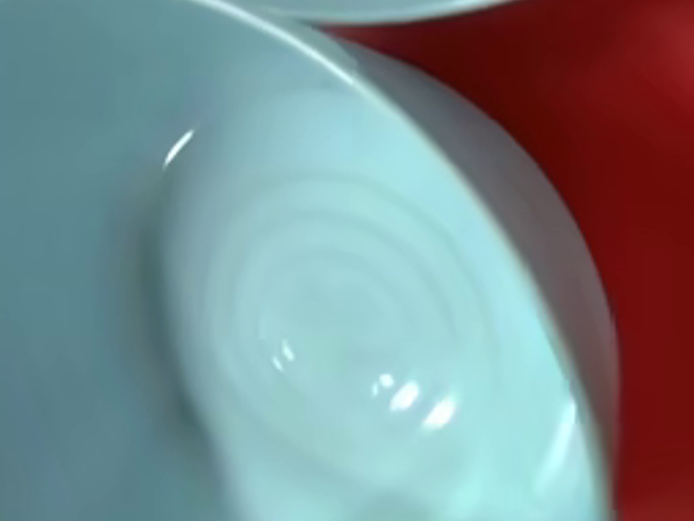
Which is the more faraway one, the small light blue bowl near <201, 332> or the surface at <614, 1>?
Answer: small light blue bowl near <201, 332>
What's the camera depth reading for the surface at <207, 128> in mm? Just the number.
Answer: 147
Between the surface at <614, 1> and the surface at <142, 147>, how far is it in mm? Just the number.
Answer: 77
